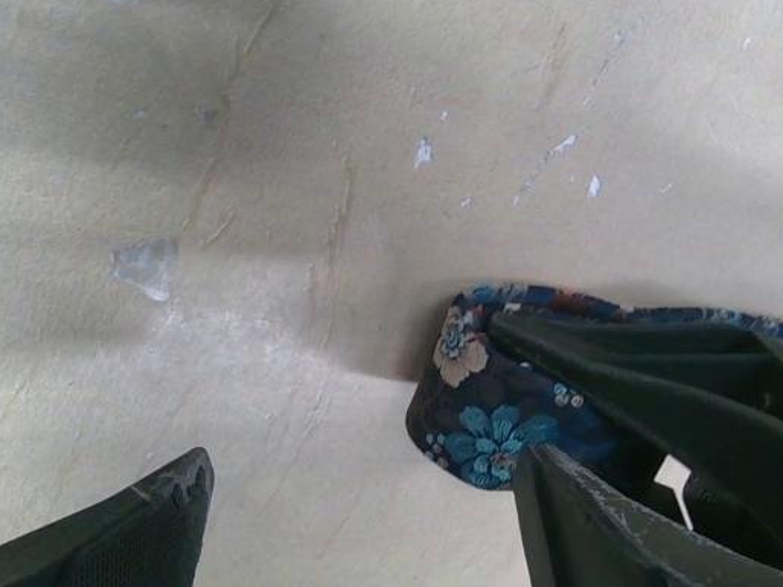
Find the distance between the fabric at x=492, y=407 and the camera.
around 18.5 cm
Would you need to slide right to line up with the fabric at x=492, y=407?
yes
